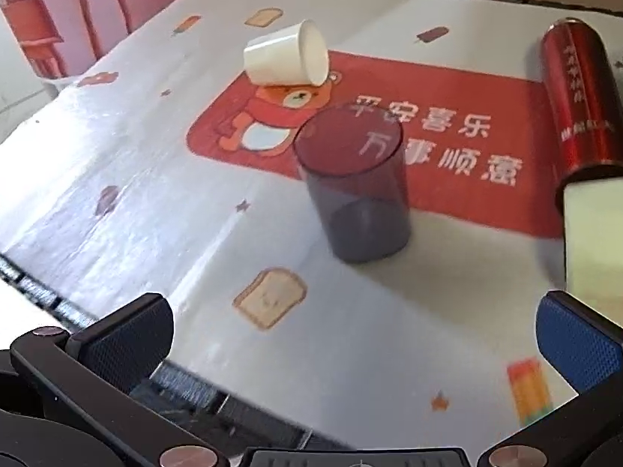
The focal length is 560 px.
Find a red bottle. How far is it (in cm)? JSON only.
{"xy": [582, 106], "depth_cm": 37.9}
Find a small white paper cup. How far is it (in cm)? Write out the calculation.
Position in the image: (287, 53)
Opposite edges: (242, 55), (327, 53)
Apparent size = sqrt((327 - 242)**2 + (55 - 53)**2) = 85 px
Actual size ~ 8.5 cm
Depth = focal length * actual size / apparent size = 560 * 8.5 / 85 = 56.0 cm
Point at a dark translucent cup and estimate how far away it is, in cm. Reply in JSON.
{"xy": [354, 183], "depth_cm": 33.6}
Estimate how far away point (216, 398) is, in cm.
32.8
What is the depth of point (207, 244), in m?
0.423
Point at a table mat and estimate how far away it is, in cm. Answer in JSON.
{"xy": [456, 300], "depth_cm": 35.2}
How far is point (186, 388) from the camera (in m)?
0.336
